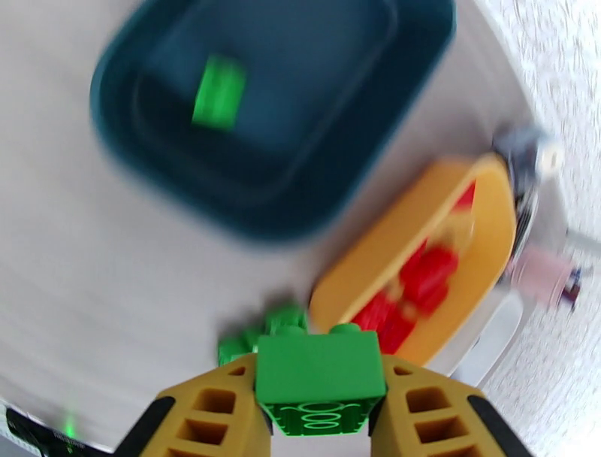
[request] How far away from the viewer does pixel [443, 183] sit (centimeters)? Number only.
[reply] 25.9
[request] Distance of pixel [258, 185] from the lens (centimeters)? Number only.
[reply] 22.5
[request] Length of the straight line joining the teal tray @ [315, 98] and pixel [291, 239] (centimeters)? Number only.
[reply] 11.1
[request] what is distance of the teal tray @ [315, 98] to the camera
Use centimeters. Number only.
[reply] 22.4
